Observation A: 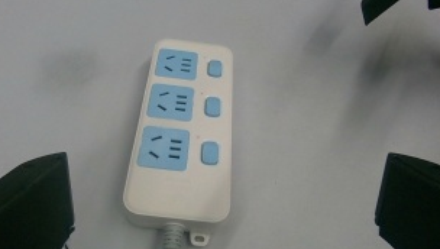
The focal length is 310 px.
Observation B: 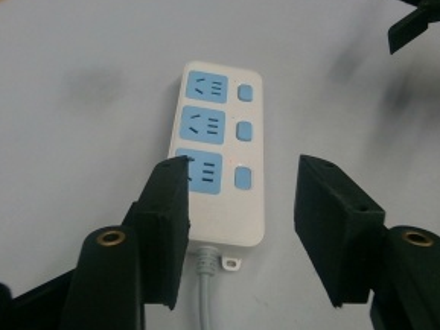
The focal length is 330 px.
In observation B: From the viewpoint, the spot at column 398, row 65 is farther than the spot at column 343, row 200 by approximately 30.9 centimeters.
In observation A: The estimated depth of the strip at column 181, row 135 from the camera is 22.6 centimeters.
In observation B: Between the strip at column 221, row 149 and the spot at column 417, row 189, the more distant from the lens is the spot at column 417, row 189.
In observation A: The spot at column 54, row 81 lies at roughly 27.4 centimeters from the camera.
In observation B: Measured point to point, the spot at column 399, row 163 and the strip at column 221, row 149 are 17.5 centimeters apart.
